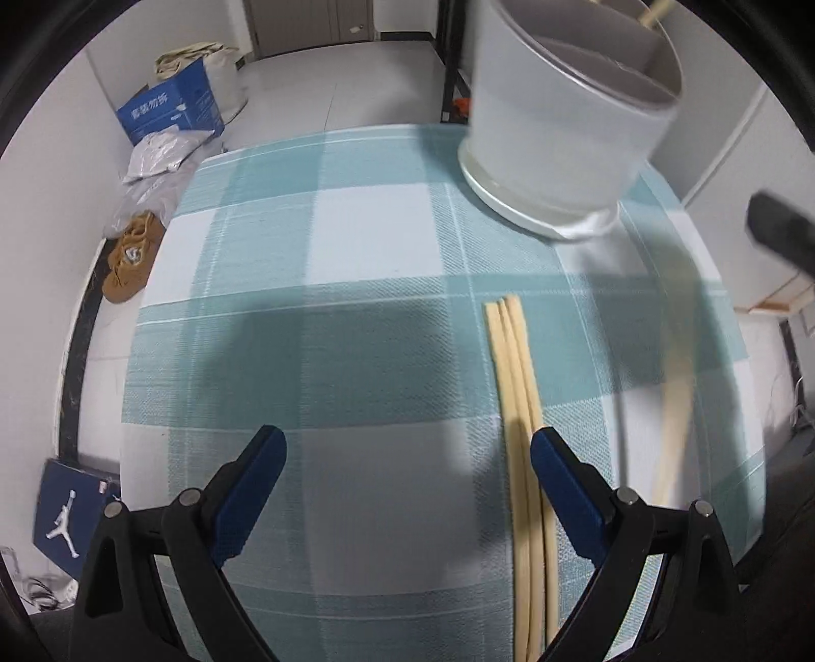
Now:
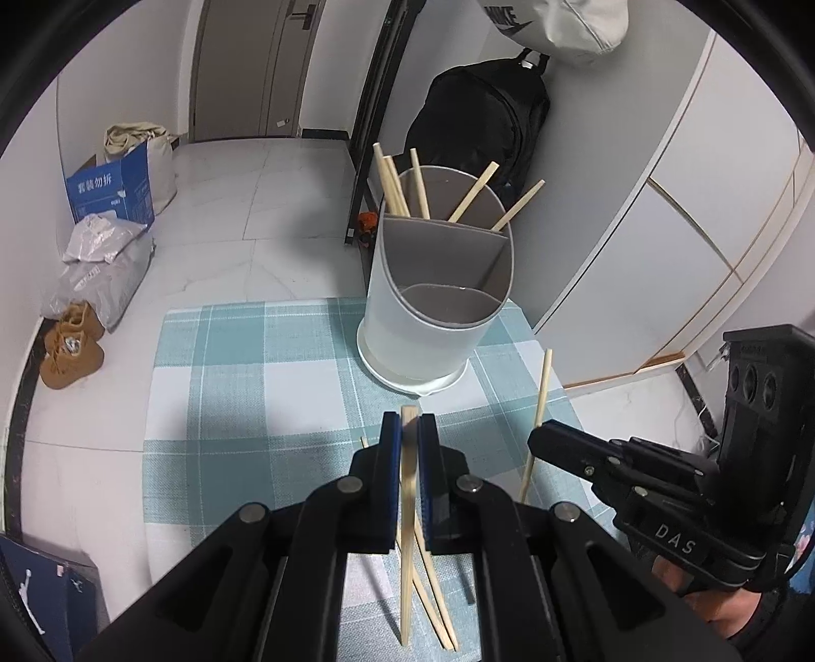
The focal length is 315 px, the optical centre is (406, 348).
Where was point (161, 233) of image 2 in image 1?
[232, 137]
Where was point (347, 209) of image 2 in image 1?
[439, 96]
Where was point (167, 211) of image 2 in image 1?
[238, 119]
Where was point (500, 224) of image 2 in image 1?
[648, 19]
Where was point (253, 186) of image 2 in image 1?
[332, 85]
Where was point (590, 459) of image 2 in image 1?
moved
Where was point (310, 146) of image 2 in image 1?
[391, 48]
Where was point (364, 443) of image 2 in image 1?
[471, 299]
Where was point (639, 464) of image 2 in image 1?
moved
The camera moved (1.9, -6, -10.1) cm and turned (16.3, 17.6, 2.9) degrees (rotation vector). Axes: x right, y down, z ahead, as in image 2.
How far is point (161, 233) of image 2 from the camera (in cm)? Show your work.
Same point in image 1: (232, 137)
Lens distortion: too large to triangulate
Depth ≈ 89.5 cm
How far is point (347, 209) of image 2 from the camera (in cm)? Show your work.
Same point in image 1: (439, 96)
Lens distortion: too large to triangulate
Depth ≈ 126.1 cm
